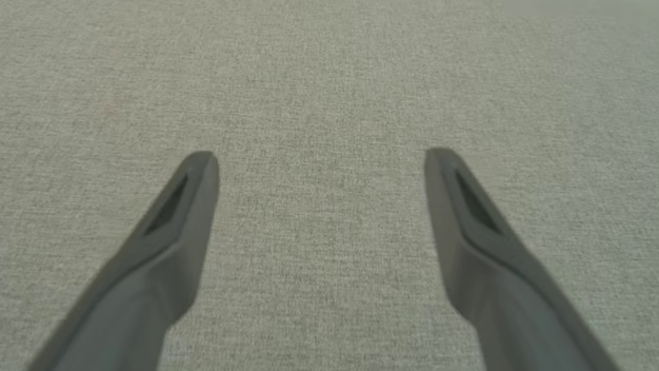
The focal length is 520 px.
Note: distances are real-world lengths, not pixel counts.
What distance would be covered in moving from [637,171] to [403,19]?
17.8 cm

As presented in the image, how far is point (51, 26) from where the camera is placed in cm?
31.7

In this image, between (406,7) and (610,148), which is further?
(406,7)

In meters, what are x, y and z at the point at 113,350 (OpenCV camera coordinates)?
(-0.029, 0.022, 0.070)

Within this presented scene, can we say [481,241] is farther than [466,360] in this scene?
No

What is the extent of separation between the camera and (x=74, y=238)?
21.1 centimetres

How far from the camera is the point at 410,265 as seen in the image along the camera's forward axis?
219 millimetres

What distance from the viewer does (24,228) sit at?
8.33 inches

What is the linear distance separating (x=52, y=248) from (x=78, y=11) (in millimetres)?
202

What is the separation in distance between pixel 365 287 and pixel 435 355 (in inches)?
1.37

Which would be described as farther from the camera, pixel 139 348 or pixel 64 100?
pixel 64 100

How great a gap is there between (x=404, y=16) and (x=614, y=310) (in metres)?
0.236

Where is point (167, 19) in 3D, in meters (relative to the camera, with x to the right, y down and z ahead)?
(-0.109, -0.112, 0.334)

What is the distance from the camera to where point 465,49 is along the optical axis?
34.2cm

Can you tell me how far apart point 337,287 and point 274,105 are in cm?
11.2

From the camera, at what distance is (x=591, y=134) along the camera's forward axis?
0.291 meters

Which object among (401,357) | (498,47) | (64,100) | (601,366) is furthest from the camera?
(498,47)

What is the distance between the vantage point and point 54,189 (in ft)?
0.741

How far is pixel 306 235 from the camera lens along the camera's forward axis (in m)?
0.223

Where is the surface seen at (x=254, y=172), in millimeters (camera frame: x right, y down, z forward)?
(-36, -6, 244)

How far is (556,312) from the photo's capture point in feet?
0.249

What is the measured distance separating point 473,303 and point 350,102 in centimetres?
20.7

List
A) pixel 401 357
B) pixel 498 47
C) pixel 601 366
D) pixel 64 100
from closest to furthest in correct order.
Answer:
pixel 601 366
pixel 401 357
pixel 64 100
pixel 498 47
